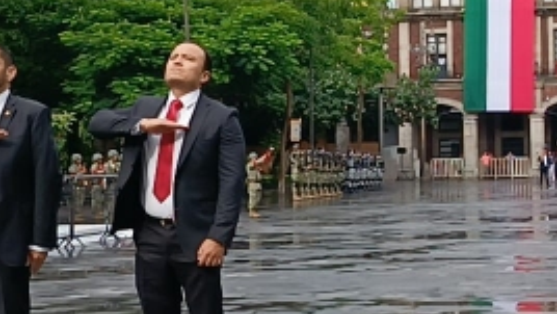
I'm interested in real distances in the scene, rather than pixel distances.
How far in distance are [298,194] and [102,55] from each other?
7.74 meters

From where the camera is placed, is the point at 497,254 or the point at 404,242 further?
the point at 404,242

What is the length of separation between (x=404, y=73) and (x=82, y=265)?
56.3 meters

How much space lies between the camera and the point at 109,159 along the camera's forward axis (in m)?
34.0

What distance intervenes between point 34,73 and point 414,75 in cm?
3416

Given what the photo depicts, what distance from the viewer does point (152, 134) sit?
6.74 m

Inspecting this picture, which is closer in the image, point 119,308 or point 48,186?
point 48,186

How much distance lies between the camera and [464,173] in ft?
244

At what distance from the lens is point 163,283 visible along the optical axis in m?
6.79

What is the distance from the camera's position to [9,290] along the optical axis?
6.83 meters

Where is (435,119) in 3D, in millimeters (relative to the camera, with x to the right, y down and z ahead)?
(8170, -1945, 73234)

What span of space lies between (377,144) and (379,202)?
3193cm

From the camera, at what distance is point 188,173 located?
6.73m

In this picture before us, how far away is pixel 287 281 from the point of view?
1638 cm

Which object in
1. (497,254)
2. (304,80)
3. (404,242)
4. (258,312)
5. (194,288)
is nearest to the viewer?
(194,288)

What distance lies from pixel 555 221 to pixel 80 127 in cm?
1895

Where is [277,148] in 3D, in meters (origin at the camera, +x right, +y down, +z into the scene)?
(-0.04, -0.34, 58.22)

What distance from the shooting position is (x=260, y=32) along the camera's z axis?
1823 inches

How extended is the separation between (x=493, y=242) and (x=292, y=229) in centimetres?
672

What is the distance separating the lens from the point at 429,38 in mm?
76492

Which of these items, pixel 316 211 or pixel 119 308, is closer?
pixel 119 308

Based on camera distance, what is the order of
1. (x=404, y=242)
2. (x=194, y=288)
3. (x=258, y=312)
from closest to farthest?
(x=194, y=288) → (x=258, y=312) → (x=404, y=242)

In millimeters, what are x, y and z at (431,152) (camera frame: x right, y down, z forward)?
(8319, -222, 76655)
